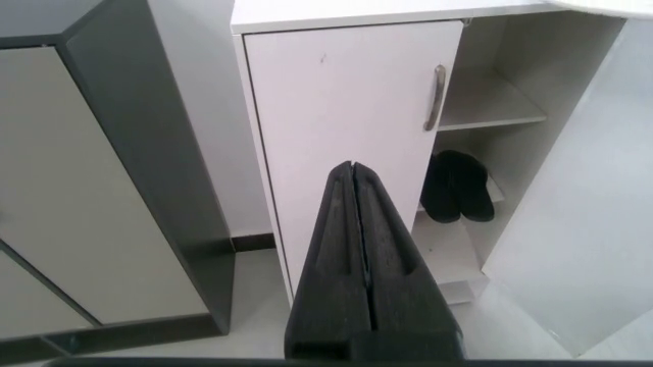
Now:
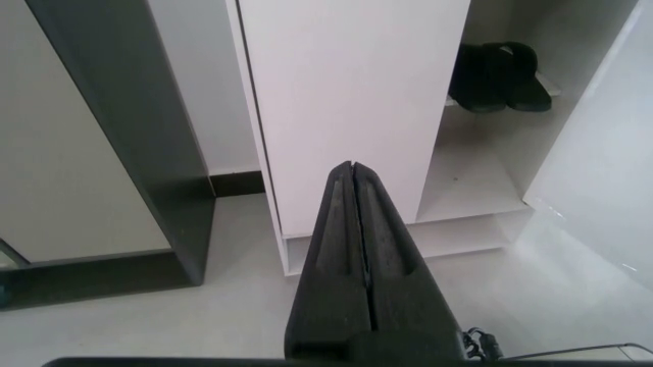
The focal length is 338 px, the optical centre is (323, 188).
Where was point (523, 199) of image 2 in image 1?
[482, 270]
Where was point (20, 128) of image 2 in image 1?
[116, 253]
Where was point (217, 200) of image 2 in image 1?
[237, 255]
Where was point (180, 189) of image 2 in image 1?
[213, 263]
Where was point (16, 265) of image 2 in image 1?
[92, 326]
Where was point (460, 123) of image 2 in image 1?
hidden
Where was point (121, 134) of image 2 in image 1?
[182, 248]
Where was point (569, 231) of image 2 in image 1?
[514, 300]
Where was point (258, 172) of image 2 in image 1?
[271, 234]
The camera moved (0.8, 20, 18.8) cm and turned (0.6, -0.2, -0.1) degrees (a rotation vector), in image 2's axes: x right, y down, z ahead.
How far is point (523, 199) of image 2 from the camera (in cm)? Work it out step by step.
In image 1: (482, 270)
Lens distortion: small
Without the rotation = (482, 270) rotated by (-0.6, 0.2, 0.1) degrees = (484, 274)
Disparity in y = 274 − 199 = 75 px
Pixels from centre = 274 − 188 = 86 px
Depth = (focal length × move down − pixels from centre × move ahead) ÷ disparity = (338 × 20 − 86 × 18.8) ÷ 75 = (6760 − 1616.8) ÷ 75 = 5143.2 ÷ 75 = 68.6 cm
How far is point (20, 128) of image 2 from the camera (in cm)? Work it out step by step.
In image 1: (116, 253)
Lens distortion: small
Without the rotation = (116, 253) rotated by (-0.6, 0.2, 0.1) degrees = (117, 256)
Disparity in y = 256 − 128 = 128 px
Pixels from centre = 256 − 188 = 68 px
Depth = (focal length × move down − pixels from centre × move ahead) ÷ disparity = (338 × 20 − 68 × 18.8) ÷ 128 = (6760 − 1278.4) ÷ 128 = 5481.6 ÷ 128 = 42.8 cm
